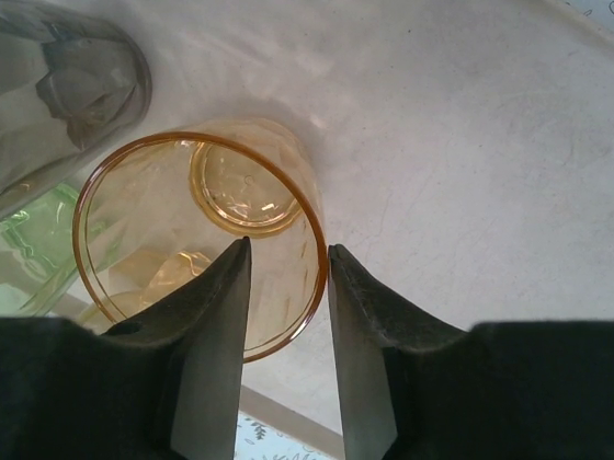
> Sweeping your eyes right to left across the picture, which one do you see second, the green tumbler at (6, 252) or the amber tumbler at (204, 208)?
The green tumbler.
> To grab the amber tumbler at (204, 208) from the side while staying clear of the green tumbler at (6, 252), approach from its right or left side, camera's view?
Right.
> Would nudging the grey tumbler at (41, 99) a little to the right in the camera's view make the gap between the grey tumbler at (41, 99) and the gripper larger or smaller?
Smaller.
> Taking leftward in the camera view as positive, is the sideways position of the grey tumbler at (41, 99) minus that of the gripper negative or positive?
Positive.
